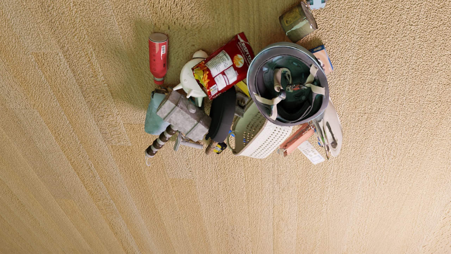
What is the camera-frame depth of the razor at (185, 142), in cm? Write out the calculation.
Edges: (177, 134), (202, 148)
Real size parallel to the image plane ≈ 12.0 cm
Size in pixels = sqrt((202 - 177)^2 + (148 - 134)^2) = 29 px
Focal length ≈ 320 px
Depth = focal length * real size / size in pixels = 320 * 12.0 / 29 = 132.4 cm
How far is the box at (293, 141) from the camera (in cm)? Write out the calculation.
Edges: (280, 154), (310, 126)
Real size parallel to the image plane ≈ 15.0 cm
Size in pixels = sqrt((310 - 280)^2 + (154 - 126)^2) = 41 px
Depth = focal length * real size / size in pixels = 320 * 15.0 / 41 = 117.1 cm
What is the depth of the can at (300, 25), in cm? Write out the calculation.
Edges: (283, 31), (311, 13)
Real size parallel to the image plane ≈ 9.4 cm
Size in pixels = sqrt((311 - 283)^2 + (31 - 13)^2) = 33 px
Depth = focal length * real size / size in pixels = 320 * 9.4 / 33 = 91.2 cm
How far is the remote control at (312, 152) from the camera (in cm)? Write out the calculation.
Edges: (301, 143), (320, 162)
Real size parallel to the image plane ≈ 10.9 cm
Size in pixels = sqrt((320 - 301)^2 + (162 - 143)^2) = 27 px
Depth = focal length * real size / size in pixels = 320 * 10.9 / 27 = 129.2 cm
